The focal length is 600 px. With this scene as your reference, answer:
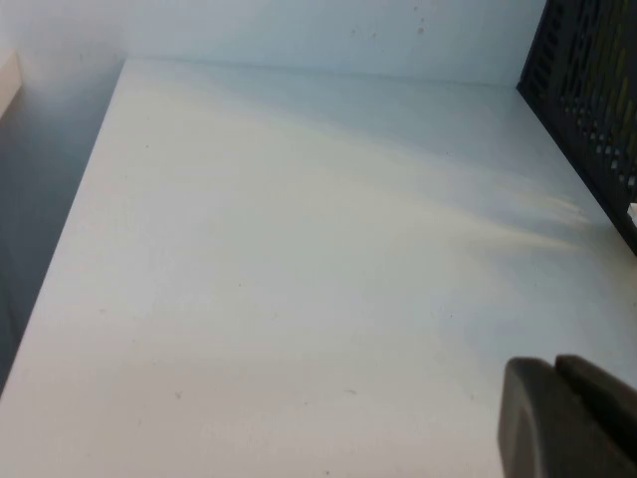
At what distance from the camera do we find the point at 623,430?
86mm

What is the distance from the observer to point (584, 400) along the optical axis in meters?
0.09

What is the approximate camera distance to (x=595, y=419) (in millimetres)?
88

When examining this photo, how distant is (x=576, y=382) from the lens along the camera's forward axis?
0.10m

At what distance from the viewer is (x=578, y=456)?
0.255 feet

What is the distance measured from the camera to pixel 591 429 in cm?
8.5

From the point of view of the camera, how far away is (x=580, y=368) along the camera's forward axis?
10.4 centimetres

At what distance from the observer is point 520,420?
10.0cm
